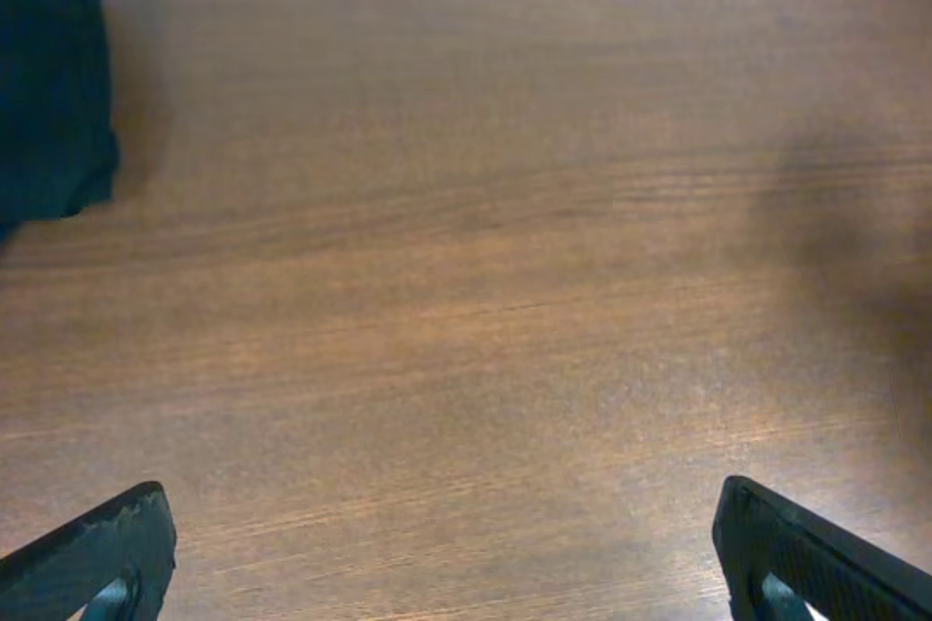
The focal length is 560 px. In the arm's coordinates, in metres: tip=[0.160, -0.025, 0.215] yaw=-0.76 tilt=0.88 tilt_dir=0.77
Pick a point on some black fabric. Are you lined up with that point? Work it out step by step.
Black fabric: at (4, 137)
Spot straight below the gripper: (424, 548)
Error right in the picture ≈ -0.270 m
Error up in the picture ≈ 0.233 m
Picture right, in the arm's axes = (cos(yaw), sin(yaw)) = (cos(-0.76), sin(-0.76)) = (0.725, -0.689)
Picture up, in the arm's axes = (-sin(yaw), cos(yaw)) = (0.689, 0.725)
Move = error right * picture right + error up * picture up = -0.270 * (0.725, -0.689) + 0.233 * (0.689, 0.725) = (-0.035, 0.355) m
Target = tip + move = (0.160, -0.025) + (-0.035, 0.355) = (0.125, 0.330) m
Length of the move = sqrt((-0.035)^2 + 0.355^2) = 0.357 m
Lined up (within 0.02 m)? 0.357 >= 0.02, so no
